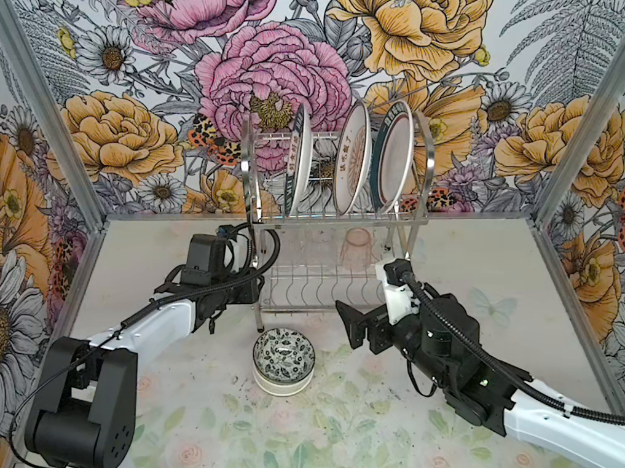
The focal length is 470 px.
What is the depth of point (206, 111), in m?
1.056
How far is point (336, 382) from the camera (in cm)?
94.3
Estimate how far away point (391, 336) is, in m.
0.686
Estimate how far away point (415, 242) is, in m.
0.921
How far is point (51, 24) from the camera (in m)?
0.906
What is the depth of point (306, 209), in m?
1.296
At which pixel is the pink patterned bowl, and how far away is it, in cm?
(282, 354), 92.4 cm
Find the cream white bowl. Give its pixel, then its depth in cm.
(294, 387), 85.4 cm
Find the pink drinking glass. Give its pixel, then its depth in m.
(355, 250), 1.026 m
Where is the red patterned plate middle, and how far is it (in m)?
(348, 152), 0.902 m
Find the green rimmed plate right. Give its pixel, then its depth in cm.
(394, 152), 90.6 cm
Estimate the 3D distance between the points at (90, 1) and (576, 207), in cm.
116.5
